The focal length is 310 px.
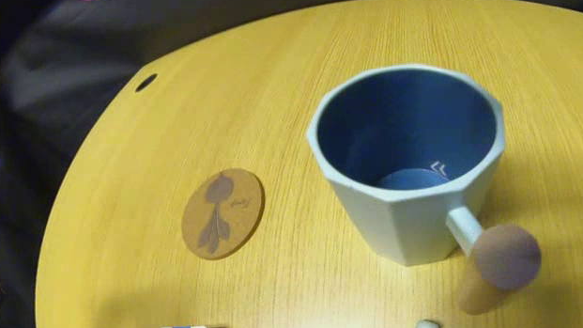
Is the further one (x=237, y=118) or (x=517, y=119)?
(x=237, y=118)

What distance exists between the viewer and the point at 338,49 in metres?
0.35

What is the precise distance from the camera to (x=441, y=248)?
0.13m

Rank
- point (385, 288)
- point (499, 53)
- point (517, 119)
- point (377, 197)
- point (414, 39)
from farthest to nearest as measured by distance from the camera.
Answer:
point (414, 39) > point (499, 53) > point (517, 119) > point (385, 288) > point (377, 197)

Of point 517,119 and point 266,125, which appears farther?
point 266,125

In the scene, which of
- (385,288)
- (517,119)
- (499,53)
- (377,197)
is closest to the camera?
(377,197)

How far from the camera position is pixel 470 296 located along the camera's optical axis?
0.09 metres

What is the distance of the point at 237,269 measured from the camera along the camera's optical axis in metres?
0.21

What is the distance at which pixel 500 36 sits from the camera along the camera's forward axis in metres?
0.28

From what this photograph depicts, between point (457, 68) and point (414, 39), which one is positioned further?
point (414, 39)

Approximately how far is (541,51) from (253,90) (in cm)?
33.4

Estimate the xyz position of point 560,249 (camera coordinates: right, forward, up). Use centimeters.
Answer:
(16.1, 12.2, -5.2)

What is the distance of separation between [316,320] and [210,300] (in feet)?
0.29

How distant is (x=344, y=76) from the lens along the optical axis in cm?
30.4

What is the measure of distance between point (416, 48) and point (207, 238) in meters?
0.30

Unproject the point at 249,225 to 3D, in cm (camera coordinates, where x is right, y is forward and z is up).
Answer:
(-3.3, 22.6, -5.0)

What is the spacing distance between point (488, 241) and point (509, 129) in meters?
0.18

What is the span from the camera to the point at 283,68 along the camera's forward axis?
36.0 centimetres

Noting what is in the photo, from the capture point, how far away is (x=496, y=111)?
0.315 feet

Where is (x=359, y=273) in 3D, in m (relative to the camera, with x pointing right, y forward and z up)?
(0.040, 0.171, -0.076)

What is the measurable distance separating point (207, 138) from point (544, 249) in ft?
1.07

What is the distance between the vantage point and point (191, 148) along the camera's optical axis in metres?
0.33

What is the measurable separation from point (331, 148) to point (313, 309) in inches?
4.50
